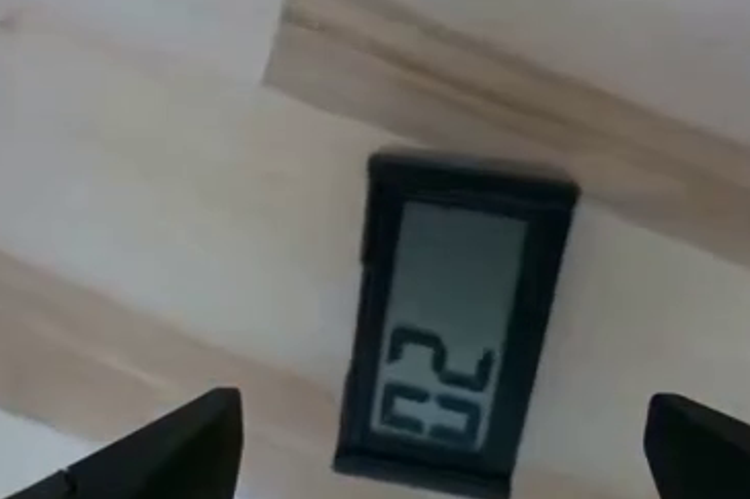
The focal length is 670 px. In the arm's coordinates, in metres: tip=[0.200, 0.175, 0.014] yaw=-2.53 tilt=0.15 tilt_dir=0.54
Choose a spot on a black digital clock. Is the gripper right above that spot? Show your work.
Black digital clock: at (451, 323)
Going straight down, the gripper lands at: (453, 369)
Offset right in the picture ~ -0.001 m
Offset up in the picture ~ 0.009 m
Picture right, in the arm's axes = (cos(yaw), sin(yaw)) = (cos(-2.53), sin(-2.53)) = (-0.819, -0.574)
Picture up, in the arm's axes = (-sin(yaw), cos(yaw)) = (0.574, -0.819)
Move = offset right * picture right + offset up * picture up = -0.001 * (-0.819, -0.574) + 0.009 * (0.574, -0.819) = (0.006, -0.007) m
New position = tip + move = (0.200, 0.175) + (0.006, -0.007) = (0.206, 0.168) m
Distance to move = sqrt(0.006**2 + (-0.007)**2) = 0.009 m
Lined up (within 0.02 m)? 0.009 < 0.02, so yes
